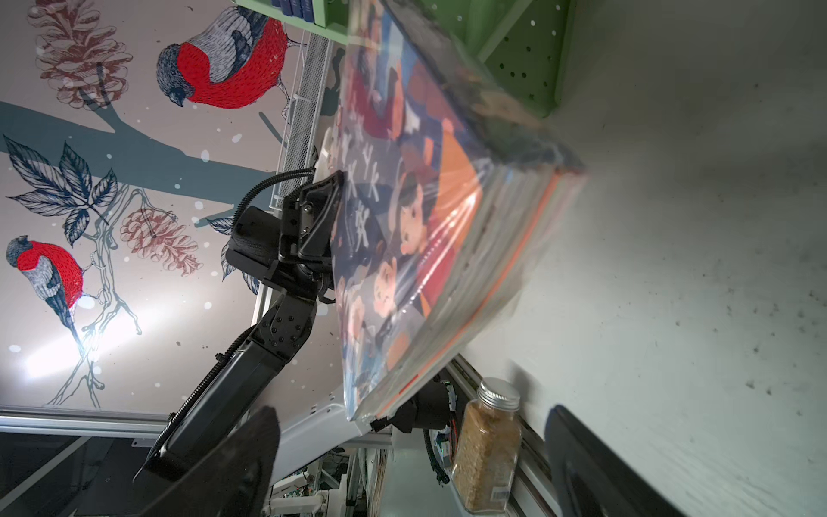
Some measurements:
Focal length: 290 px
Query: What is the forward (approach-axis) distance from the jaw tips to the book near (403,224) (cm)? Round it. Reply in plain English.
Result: Looking down the gripper's axis, the fingertips are behind the book near (403,224) by 4 cm.
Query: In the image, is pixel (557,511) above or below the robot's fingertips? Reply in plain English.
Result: Pixel (557,511) appears below the robot's fingertips in the image.
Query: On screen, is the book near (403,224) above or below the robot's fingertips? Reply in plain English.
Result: In the camera image, the book near (403,224) is above the robot's fingertips.
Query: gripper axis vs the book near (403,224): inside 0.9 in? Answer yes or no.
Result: no
